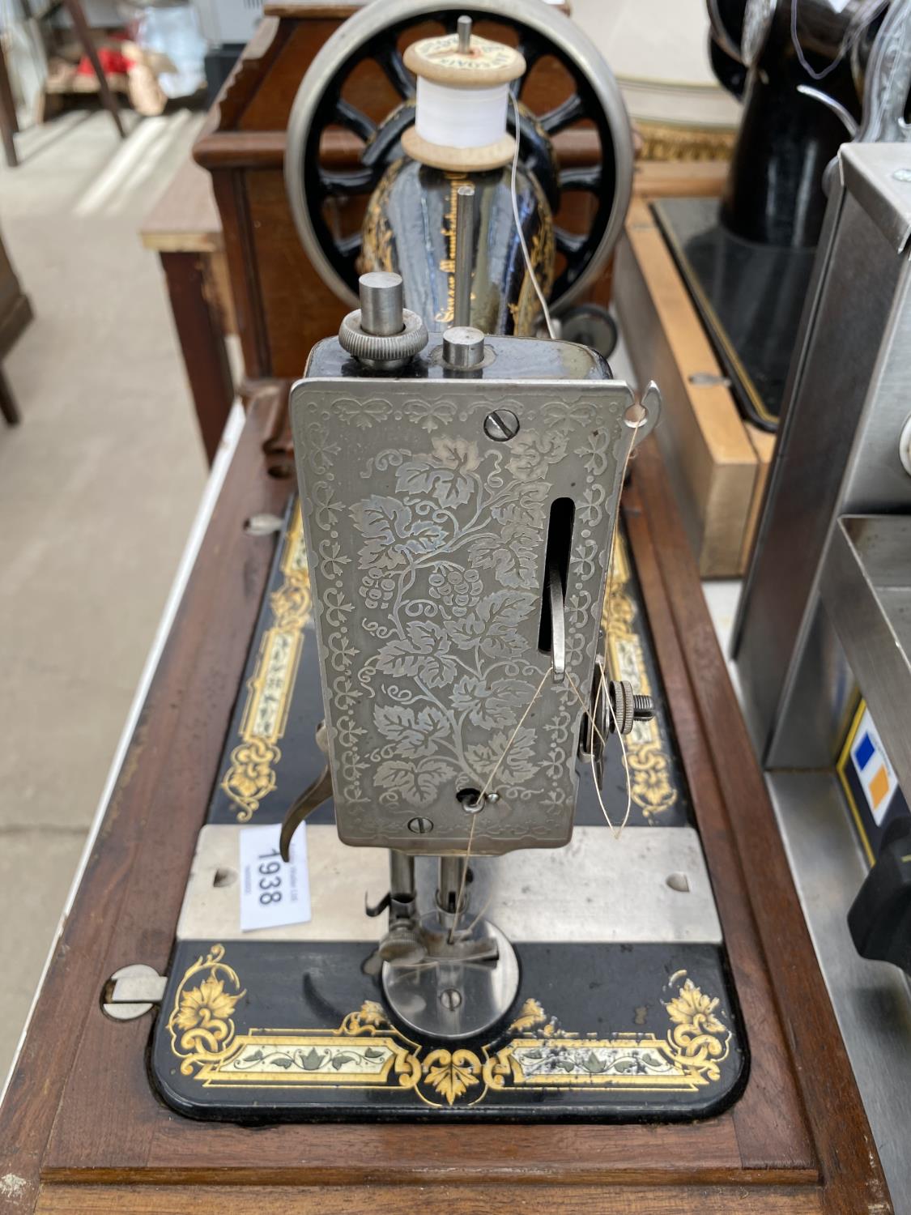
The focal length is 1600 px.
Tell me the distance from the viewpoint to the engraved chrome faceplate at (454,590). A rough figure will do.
approximately 15 in
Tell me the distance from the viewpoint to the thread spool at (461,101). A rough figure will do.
approximately 20 in
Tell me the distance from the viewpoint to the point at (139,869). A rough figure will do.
approximately 20 in
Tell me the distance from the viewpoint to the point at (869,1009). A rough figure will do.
approximately 19 in
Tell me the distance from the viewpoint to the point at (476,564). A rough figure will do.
approximately 15 in
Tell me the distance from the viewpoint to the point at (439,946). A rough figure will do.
approximately 18 in
